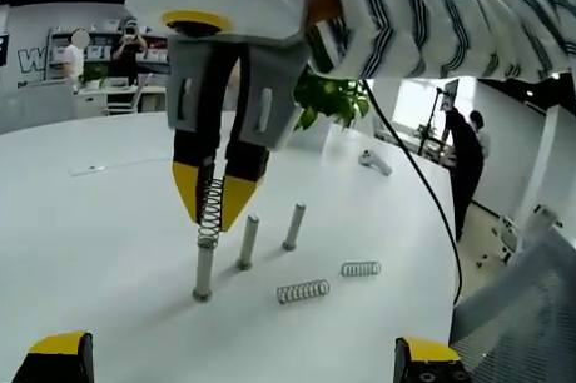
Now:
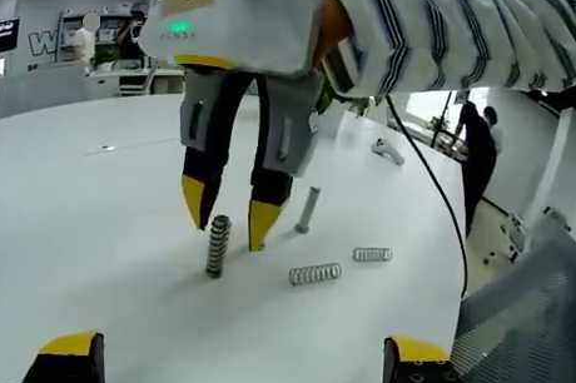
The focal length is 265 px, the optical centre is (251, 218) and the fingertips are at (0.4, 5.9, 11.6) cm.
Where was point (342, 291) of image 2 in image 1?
[332, 307]
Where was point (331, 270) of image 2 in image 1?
[319, 287]
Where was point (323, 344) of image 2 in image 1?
[318, 361]
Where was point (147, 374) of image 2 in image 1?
out of view
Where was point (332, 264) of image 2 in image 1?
[320, 281]
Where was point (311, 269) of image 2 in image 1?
[298, 287]
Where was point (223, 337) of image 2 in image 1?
[214, 359]
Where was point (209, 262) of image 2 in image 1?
[198, 282]
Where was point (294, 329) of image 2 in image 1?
[285, 349]
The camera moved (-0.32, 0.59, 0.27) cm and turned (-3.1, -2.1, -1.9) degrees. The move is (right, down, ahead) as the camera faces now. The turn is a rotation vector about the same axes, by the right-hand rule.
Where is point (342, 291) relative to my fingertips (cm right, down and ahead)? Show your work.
In image 1: (332, 307)
Lens distortion: small
Corrected for the turn = (332, 307) rotated by (3.1, 2.1, 1.9) degrees = (339, 295)
Disparity in y = 295 - 291 = 4 px, too small to triangulate
Estimated depth ~ 23.9 cm
Right of the camera ~ 8.8 cm
Down from the camera ~ 7.0 cm
Offset = (right, down, depth) - fingertips = (8.8, 7.0, 23.9) - (0.4, 5.9, 11.6) = (8.4, 1.1, 12.3) cm
Would closing now pinch that exact spot? no
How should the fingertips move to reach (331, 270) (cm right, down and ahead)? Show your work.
In image 1: (319, 287)
Lens distortion: small
Corrected for the turn = (319, 287) rotated by (3.1, 2.1, 1.9) degrees = (326, 275)
Disparity in x = 326 - 331 = -5 px, too small to triangulate
Estimated depth ~ 25.3 cm
Right of the camera ~ 8.0 cm
Down from the camera ~ 5.2 cm
Offset = (right, down, depth) - fingertips = (8.0, 5.2, 25.3) - (0.4, 5.9, 11.6) = (7.6, -0.7, 13.7) cm
Would closing now pinch that exact spot? no
